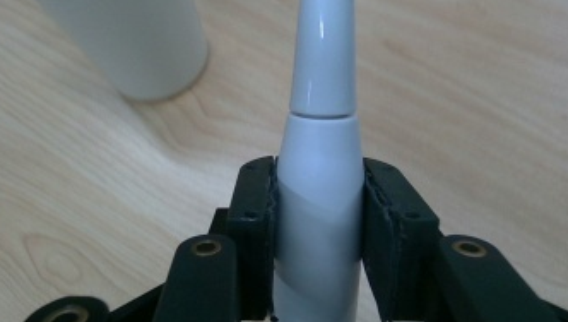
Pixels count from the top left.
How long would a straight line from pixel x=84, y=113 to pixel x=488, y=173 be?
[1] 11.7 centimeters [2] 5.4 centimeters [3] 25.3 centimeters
3
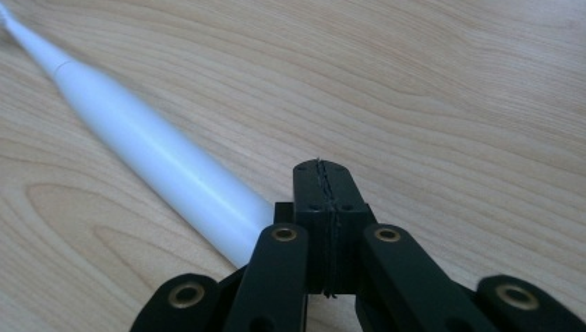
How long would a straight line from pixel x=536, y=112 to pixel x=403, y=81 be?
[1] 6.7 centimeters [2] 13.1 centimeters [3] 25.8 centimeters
1
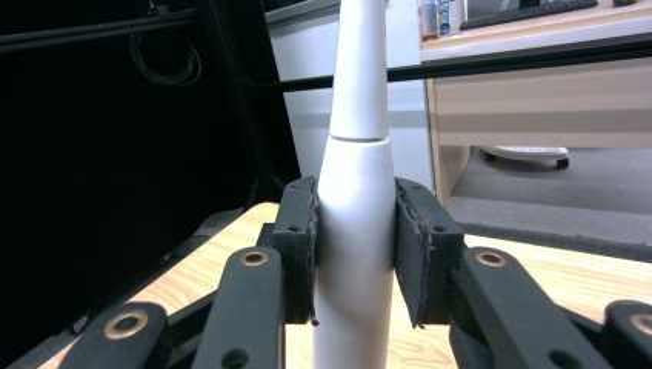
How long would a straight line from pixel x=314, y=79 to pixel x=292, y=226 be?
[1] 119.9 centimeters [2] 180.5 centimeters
1
